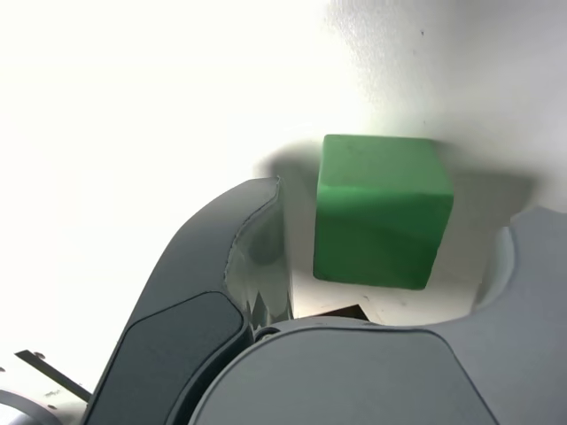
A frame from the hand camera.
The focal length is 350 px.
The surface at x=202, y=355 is 9.6 centimeters above the work surface.
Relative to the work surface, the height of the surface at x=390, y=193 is 4.2 centimeters.
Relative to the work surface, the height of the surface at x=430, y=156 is 1.7 centimeters.
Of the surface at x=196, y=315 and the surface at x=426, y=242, the surface at x=426, y=242 is lower.
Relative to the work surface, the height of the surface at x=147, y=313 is 8.8 centimeters.
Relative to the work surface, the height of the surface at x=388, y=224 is 4.3 centimeters.
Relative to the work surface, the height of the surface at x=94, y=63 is 0.0 centimeters.
